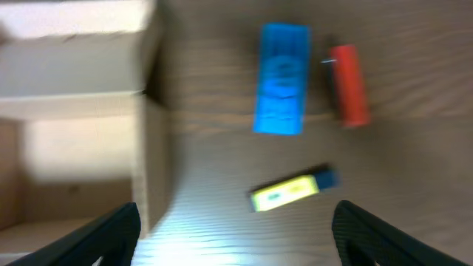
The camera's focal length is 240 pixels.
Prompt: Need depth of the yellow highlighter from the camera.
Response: About 303 mm.

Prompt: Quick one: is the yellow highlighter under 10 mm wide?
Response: No.

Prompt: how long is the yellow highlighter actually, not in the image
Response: About 111 mm.

